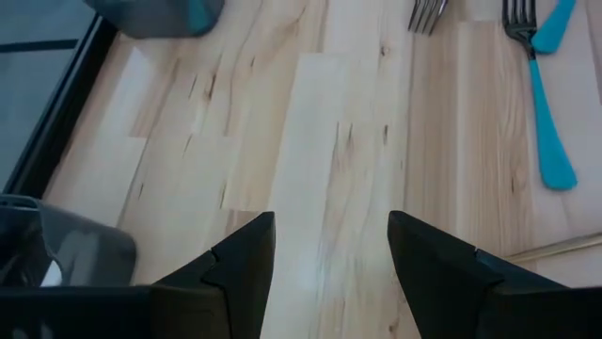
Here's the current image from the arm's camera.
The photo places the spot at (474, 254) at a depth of 2.8 in.
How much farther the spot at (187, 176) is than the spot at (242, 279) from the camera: 7.4 in.
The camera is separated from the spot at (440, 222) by 7.8 in.
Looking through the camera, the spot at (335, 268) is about 8.0 in away.
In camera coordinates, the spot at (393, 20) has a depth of 10.3 in.
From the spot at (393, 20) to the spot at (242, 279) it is 10.4 in.
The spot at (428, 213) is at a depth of 7.9 in.
